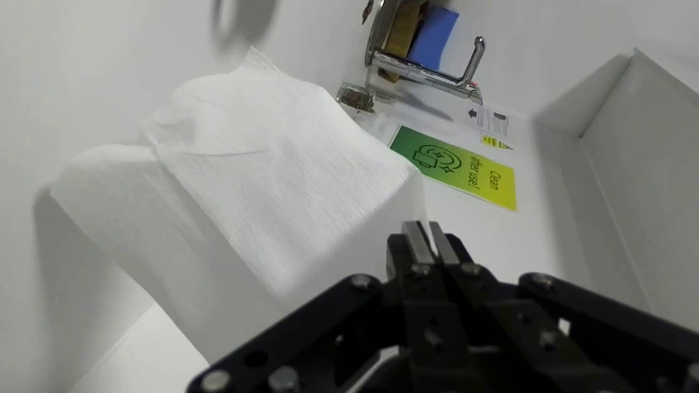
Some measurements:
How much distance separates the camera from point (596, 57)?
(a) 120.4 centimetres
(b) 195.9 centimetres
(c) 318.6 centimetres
(a)
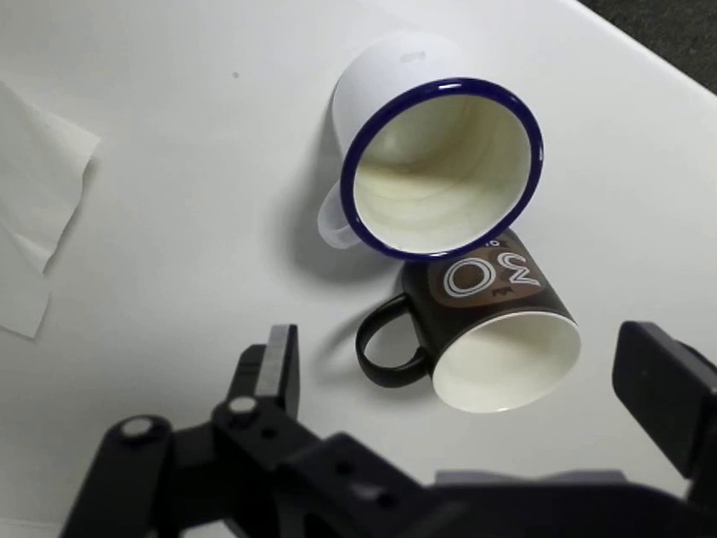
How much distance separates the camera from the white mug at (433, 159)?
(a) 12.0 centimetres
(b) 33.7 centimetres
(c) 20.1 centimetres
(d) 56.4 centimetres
(b)
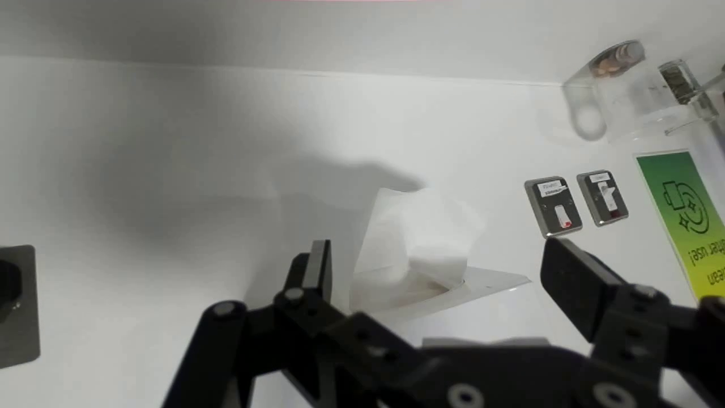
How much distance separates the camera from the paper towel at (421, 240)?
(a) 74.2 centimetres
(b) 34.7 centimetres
(b)
